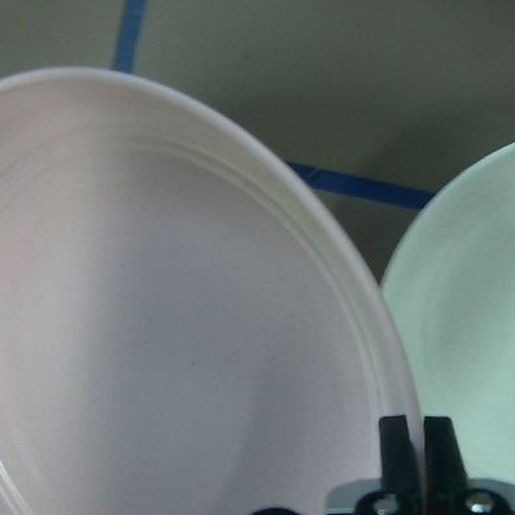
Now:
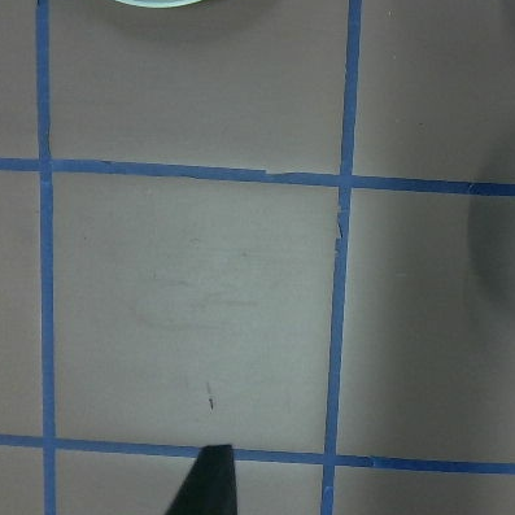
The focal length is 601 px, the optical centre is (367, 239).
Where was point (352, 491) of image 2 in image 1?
out of view
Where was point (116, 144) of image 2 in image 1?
out of view
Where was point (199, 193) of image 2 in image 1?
out of view
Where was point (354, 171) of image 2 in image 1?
hidden
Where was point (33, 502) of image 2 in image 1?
out of view
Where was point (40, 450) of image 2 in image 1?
out of view
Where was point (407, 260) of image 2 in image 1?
hidden
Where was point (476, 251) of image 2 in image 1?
hidden
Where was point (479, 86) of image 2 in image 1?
[352, 6]
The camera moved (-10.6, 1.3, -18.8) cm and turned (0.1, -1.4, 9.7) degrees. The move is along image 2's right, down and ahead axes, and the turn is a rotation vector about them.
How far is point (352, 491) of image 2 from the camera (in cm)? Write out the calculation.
Same point in image 1: out of view, so can't triangulate
Depth ≈ 51.8 cm
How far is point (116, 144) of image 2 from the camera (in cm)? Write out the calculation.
Same point in image 1: out of view, so can't triangulate
Depth ≈ 48.0 cm
